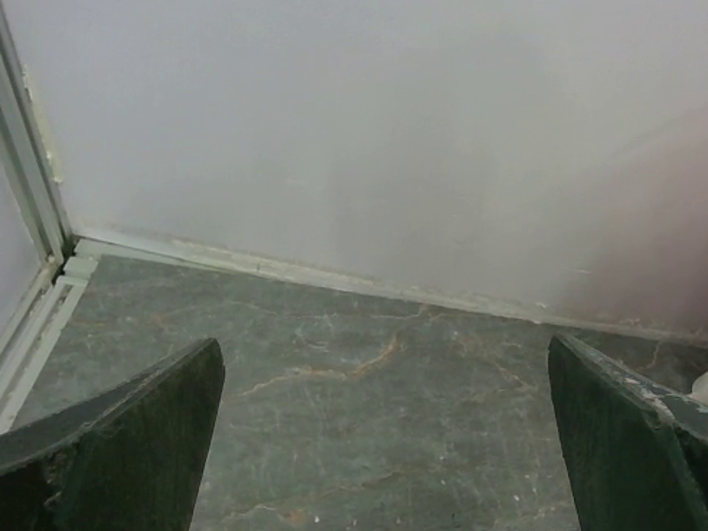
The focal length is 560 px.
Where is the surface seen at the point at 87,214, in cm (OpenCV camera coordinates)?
(-30.5, -5.8, 66.4)

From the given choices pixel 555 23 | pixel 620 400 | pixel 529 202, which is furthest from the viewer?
pixel 529 202

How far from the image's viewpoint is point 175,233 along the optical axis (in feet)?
2.18

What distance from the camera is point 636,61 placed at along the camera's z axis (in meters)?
0.44

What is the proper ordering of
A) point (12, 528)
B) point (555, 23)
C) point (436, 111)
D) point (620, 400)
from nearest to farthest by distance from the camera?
point (12, 528), point (620, 400), point (555, 23), point (436, 111)

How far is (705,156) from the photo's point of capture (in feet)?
1.63

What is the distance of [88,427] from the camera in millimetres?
90

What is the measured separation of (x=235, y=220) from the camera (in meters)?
0.64

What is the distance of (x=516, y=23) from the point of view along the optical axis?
438mm

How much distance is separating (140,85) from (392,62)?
235mm

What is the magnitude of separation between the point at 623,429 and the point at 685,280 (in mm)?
606

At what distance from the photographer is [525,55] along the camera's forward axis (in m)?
0.46

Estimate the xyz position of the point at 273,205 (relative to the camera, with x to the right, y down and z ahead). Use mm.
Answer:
(-85, -64, 611)

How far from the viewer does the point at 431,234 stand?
1.989 ft

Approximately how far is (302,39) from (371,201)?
0.578 ft

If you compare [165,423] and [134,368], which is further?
[134,368]

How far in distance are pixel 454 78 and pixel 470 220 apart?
159 mm

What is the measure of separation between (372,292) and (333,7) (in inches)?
12.71

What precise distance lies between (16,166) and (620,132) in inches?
23.02

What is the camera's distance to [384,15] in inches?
17.72

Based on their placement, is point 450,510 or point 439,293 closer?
point 450,510

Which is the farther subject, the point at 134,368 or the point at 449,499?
the point at 134,368

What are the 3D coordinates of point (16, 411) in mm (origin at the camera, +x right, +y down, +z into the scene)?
(-305, 133, 524)
